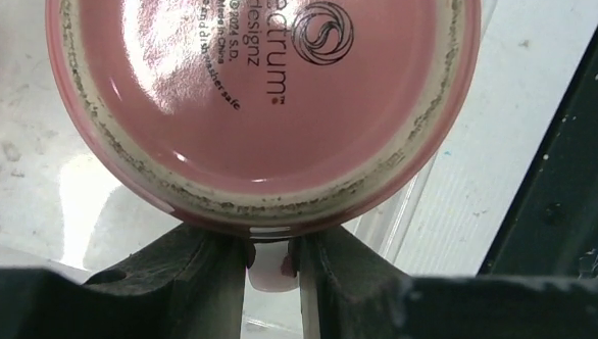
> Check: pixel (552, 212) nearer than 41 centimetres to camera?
Yes.
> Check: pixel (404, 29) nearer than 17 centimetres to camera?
Yes.
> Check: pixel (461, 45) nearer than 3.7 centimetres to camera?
No.
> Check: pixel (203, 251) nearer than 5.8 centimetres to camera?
No.
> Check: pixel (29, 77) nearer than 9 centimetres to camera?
No.
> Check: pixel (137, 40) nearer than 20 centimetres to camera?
Yes.
